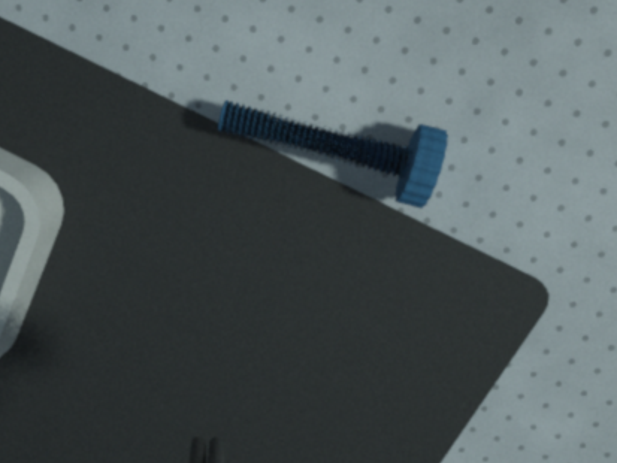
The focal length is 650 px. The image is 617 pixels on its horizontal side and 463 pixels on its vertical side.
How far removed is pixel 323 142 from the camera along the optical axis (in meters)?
0.237

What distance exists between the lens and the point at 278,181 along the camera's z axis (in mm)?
261

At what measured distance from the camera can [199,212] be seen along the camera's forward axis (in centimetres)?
26.5

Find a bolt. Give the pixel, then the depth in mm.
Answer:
[375, 154], 238 mm

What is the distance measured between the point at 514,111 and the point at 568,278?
6.9 centimetres

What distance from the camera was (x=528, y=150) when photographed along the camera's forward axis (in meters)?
0.256

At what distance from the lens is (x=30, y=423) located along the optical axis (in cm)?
29.2

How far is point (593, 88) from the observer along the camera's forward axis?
0.820 feet

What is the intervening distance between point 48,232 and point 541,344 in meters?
0.205

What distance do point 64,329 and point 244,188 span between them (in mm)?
103

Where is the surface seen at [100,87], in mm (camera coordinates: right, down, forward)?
(-81, -57, 254)

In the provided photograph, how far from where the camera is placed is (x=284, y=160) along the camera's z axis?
258mm

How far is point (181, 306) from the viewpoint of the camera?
27.5 cm

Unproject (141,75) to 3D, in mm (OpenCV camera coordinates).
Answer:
(-65, -61, 253)
